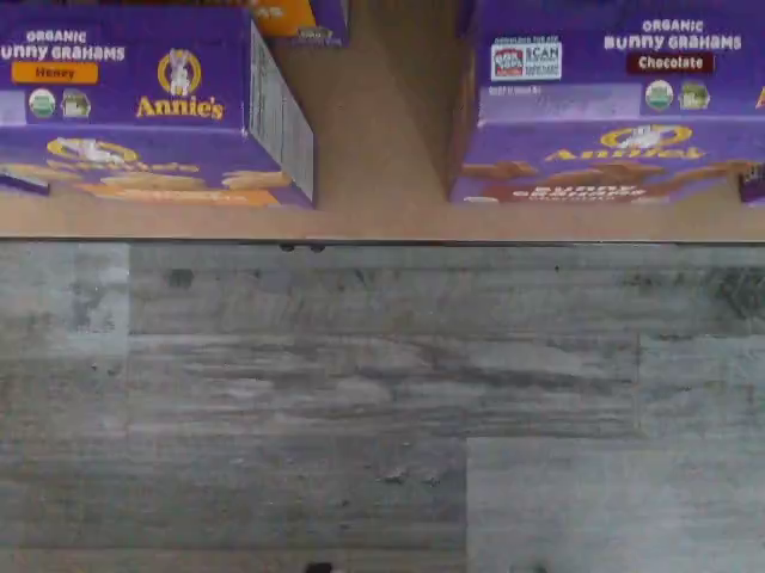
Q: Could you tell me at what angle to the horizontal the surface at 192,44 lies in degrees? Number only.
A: 2
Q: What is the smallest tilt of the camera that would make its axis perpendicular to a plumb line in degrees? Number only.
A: 88
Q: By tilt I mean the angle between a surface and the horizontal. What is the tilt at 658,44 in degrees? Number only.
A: 1
